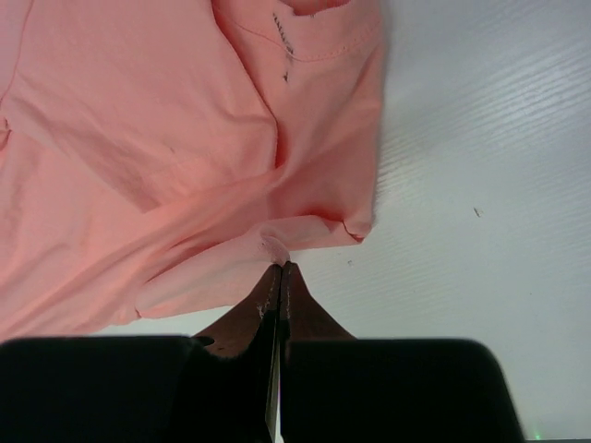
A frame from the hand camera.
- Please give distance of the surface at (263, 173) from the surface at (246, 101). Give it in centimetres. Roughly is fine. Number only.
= 5
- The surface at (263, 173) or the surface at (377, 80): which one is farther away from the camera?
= surface at (263, 173)
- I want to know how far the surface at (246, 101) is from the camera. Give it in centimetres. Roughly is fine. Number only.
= 21
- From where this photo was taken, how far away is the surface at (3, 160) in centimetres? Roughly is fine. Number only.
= 29
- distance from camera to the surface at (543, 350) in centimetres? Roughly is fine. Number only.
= 27
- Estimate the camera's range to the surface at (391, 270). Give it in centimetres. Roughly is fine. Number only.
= 26
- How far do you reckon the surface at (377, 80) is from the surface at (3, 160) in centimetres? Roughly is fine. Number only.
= 29
